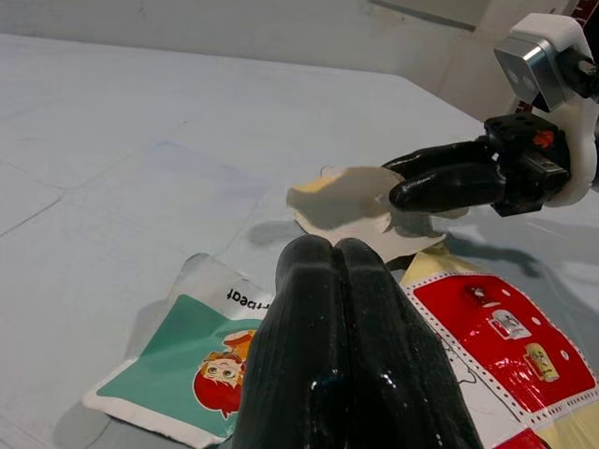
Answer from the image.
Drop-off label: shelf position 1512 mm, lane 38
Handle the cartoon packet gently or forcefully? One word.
Gently

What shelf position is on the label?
1512 mm

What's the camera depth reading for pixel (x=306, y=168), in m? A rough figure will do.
0.34

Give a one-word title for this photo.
Grippers

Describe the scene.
A pale, flat surface holds several flat, packet-like items, one with a cartoon character and another with a red printed panel. Black gripper fingers rise in the foreground, and a second black gripper on a white arm reaches in from the right.

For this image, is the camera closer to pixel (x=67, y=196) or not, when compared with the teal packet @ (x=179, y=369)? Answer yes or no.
No.

